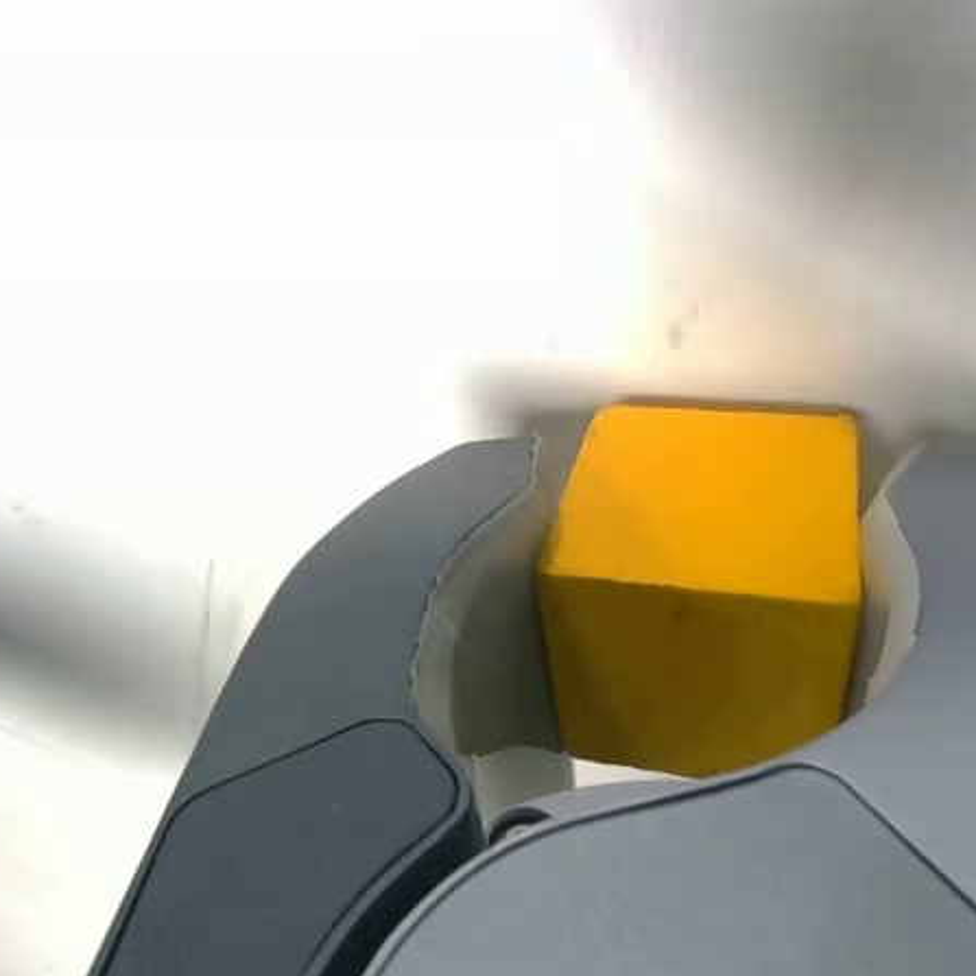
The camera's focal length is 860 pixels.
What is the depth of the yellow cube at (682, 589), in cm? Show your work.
Real span ≈ 3.9 cm
Edge pixels: (538, 584), (861, 597)
Span in the image = √((861 - 538)² + (597 - 584)²) = 323 px
Distance from the camera = focal length · real span / span in the image = 860 · 3.9 / 323 = 10.4 cm
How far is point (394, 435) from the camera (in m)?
0.162
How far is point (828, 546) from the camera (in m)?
0.106
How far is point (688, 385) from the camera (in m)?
0.139
